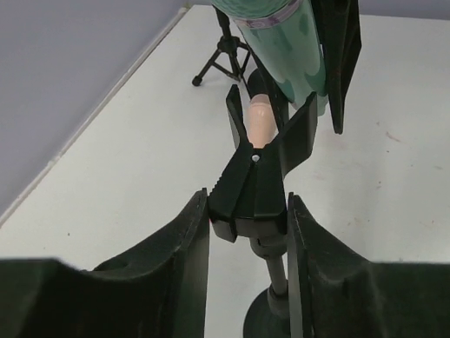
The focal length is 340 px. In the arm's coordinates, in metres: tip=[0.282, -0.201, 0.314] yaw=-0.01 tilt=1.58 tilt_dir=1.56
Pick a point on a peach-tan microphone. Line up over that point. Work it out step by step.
Peach-tan microphone: at (261, 113)
Where the gripper would land: (251, 203)
Gap right in the picture ≈ -0.044 m (measured parallel to the ground, though from here the point appears right of the landing spot)
Gap up in the picture ≈ 0.328 m
Picture right, in the arm's axes = (cos(yaw), sin(yaw)) = (cos(-0.01), sin(-0.01)) = (1.000, -0.010)
Picture up, in the arm's axes = (-sin(yaw), cos(yaw)) = (0.010, 1.000)
Move = gap right * picture right + gap up * picture up = -0.044 * (1.000, -0.010) + 0.328 * (0.010, 1.000) = (-0.041, 0.328) m
Target = tip + move = (0.282, -0.201) + (-0.041, 0.328) = (0.241, 0.127) m
Distance to move = sqrt((-0.041)^2 + 0.328^2) = 0.331 m
Lined up before moving (within 0.02 m)? 0.331 >= 0.02, so no
